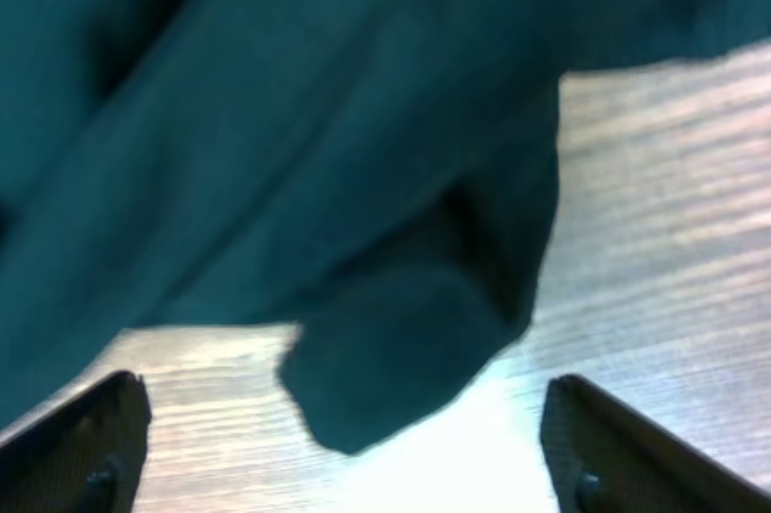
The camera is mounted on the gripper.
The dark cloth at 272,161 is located 8.8 centimeters from the end effector's fingertips.
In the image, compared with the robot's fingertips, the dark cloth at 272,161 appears higher.
